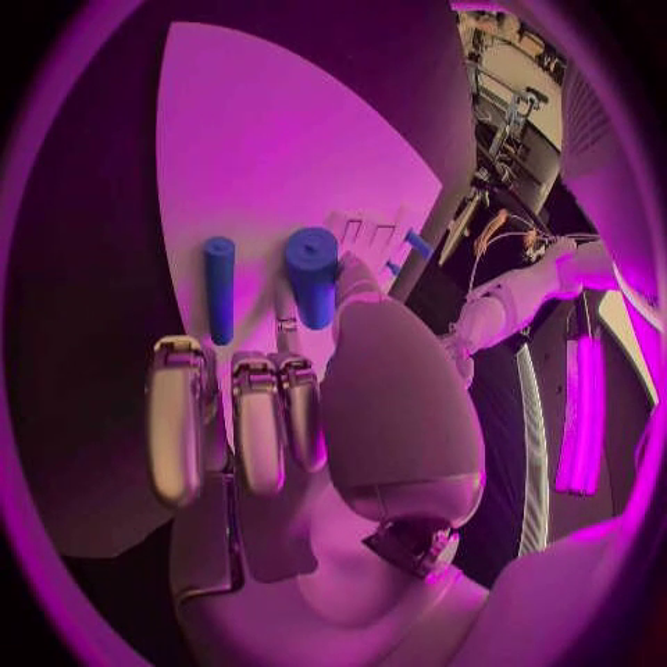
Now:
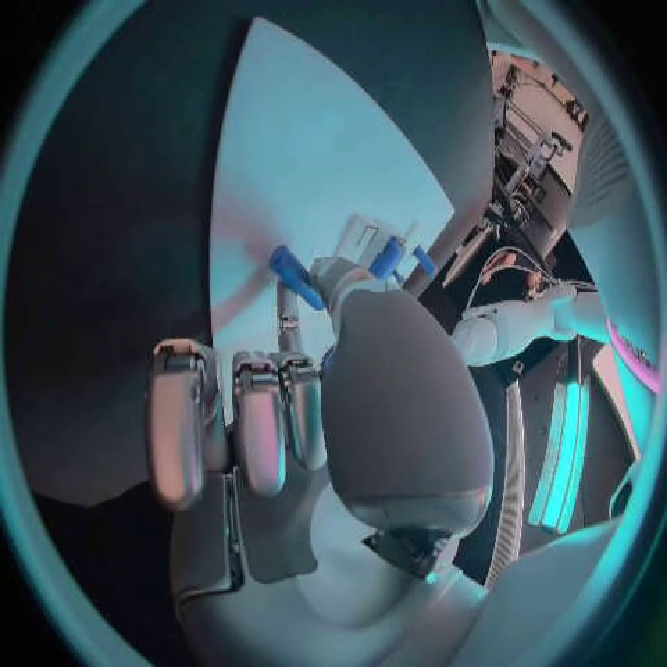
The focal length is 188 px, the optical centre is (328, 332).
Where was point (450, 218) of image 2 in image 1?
[439, 194]
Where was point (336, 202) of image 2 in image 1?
[311, 201]
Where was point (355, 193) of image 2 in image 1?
[330, 188]
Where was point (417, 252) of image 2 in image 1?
[409, 236]
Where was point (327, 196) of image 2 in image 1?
[299, 197]
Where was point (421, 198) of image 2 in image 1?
[405, 178]
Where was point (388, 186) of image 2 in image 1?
[367, 173]
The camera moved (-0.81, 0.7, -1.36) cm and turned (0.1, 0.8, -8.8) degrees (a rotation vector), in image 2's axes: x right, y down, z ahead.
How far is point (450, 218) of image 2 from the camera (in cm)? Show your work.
Match in image 1: (439, 194)
Lens distortion: too large to triangulate
Depth ≈ 31.0 cm
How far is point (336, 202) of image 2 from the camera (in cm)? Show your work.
Match in image 1: (311, 201)
Lens distortion: too large to triangulate
Depth ≈ 12.5 cm
